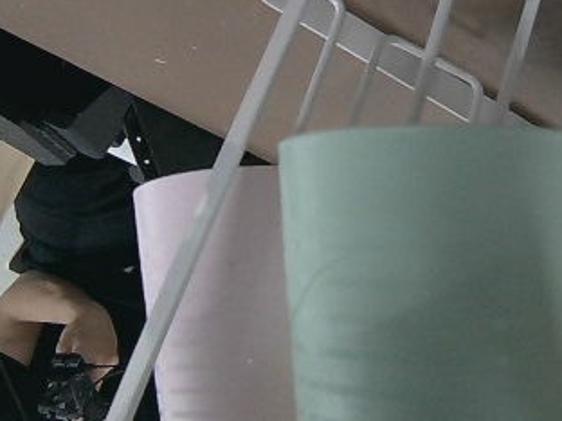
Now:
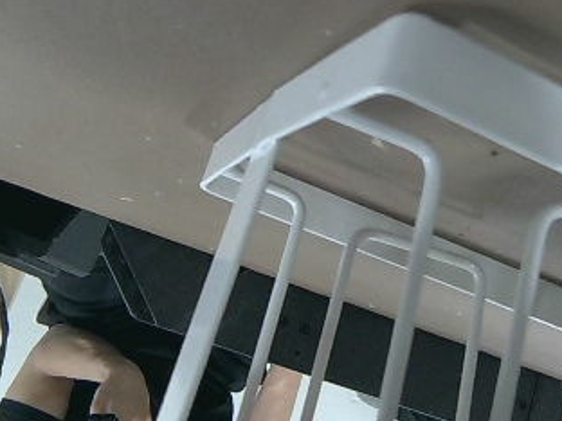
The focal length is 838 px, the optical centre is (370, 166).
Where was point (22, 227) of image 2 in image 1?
[50, 101]
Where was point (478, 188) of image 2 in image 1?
out of view
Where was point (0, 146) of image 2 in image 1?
out of view
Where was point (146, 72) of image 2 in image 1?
out of view
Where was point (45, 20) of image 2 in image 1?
out of view
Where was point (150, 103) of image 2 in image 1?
out of view
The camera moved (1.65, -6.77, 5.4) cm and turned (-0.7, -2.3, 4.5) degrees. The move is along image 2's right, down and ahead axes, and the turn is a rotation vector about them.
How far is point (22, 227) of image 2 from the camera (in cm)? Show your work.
Match in image 1: (50, 101)
Lens distortion: small
Corrected for the turn = (50, 101) rotated by (0.7, 2.3, -4.5) degrees = (83, 115)
Parallax in y = 115 - 227 = -112 px
Pixels from centre = 115 - 166 = -51 px
Depth = (focal length * move down - pixels from centre * move ahead) / parallax = (838 * (-6.77) - (-51) * 5.4) / (-112) = (-5673.26 - (-275.4)) / (-112) = -5397.86 / (-112) = 48.2 cm
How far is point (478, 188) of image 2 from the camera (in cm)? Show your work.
Match in image 1: out of view, so can't triangulate
Depth by eye: about 21.3 cm
